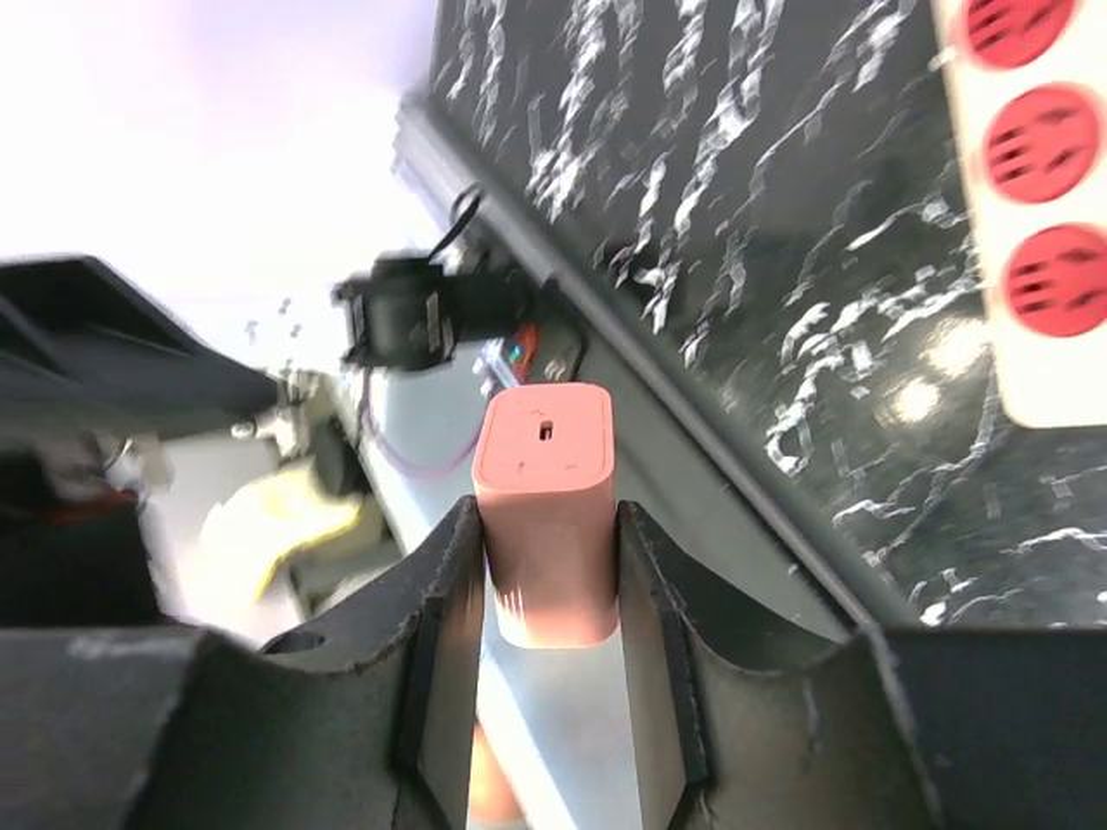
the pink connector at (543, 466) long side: 5.7 centimetres
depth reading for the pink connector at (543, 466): 13.0 centimetres
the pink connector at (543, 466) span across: 2.5 centimetres
